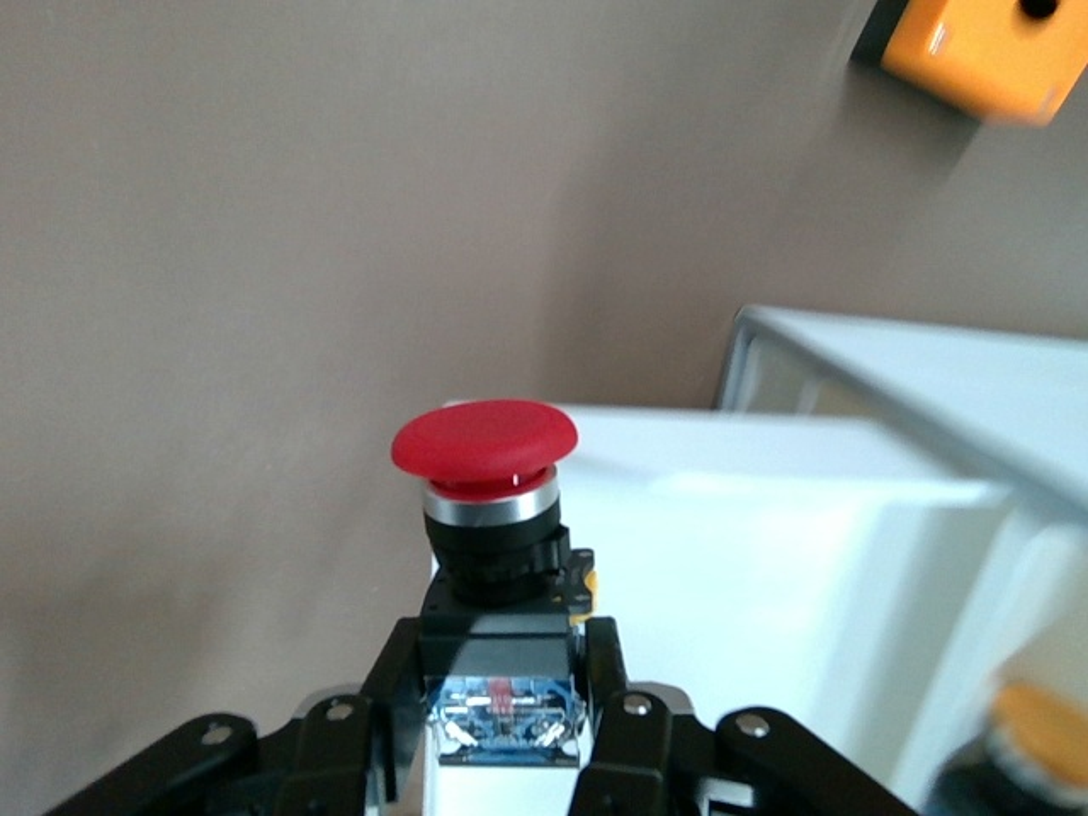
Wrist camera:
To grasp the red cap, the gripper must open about 40 mm.
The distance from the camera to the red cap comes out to 140 mm.
